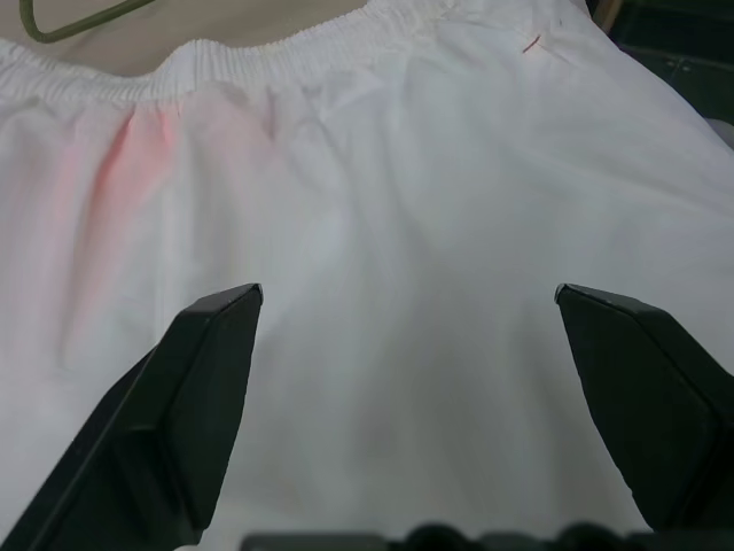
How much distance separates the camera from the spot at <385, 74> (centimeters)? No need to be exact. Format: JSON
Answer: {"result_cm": 19}
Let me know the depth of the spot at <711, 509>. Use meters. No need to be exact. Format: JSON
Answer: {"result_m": 0.06}
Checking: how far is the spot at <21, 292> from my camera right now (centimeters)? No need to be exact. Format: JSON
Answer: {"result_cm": 15}
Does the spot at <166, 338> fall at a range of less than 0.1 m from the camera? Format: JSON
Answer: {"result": true}
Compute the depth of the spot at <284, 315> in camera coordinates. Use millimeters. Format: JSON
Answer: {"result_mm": 142}
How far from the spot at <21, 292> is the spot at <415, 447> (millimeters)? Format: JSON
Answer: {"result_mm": 138}
